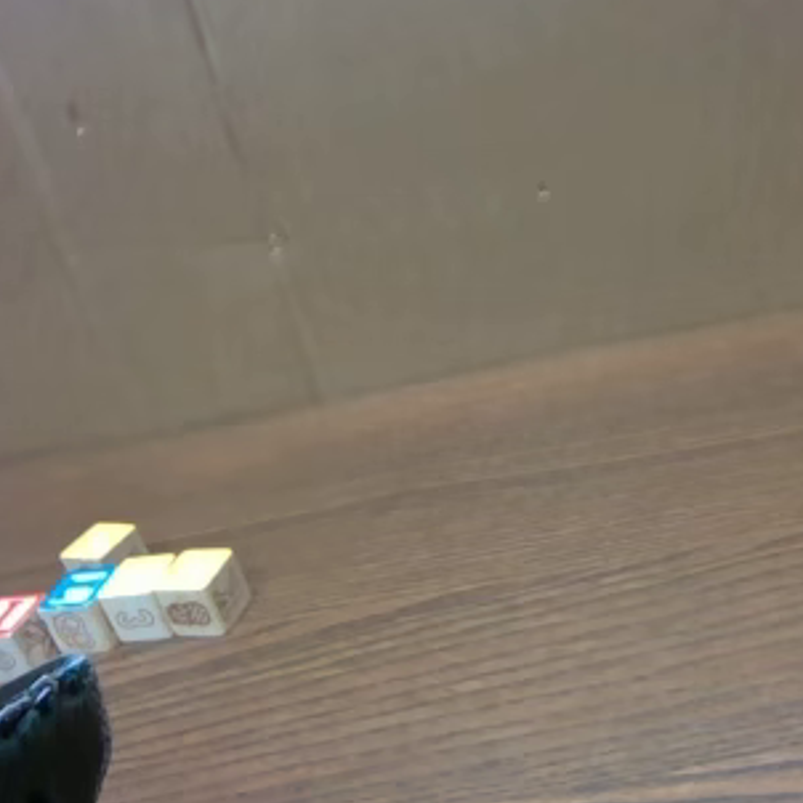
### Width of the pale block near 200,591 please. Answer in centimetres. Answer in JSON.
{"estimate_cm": 4.2}

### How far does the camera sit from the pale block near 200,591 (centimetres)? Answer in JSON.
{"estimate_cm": 40.9}

